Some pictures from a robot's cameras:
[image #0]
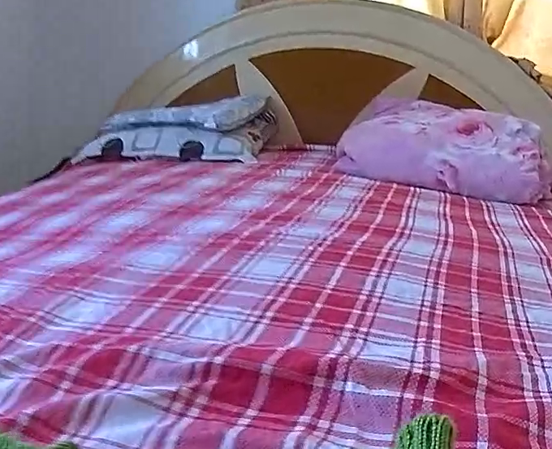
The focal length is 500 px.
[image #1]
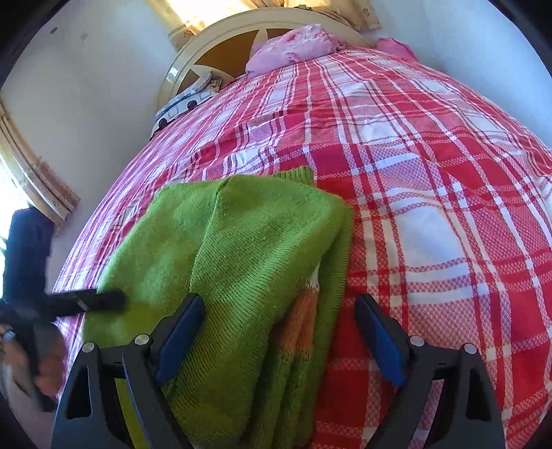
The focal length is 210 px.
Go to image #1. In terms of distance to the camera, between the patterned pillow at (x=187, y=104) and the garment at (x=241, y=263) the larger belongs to the patterned pillow.
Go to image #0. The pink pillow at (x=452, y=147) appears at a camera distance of 1.2 m.
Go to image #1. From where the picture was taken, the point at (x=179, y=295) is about 0.1 m away.
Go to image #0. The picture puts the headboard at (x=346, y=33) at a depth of 1.6 m.
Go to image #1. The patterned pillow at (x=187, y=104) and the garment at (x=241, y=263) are 1.5 m apart.
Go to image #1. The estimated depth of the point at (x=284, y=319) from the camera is 0.1 m.
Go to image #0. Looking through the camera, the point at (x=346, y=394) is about 0.4 m away.
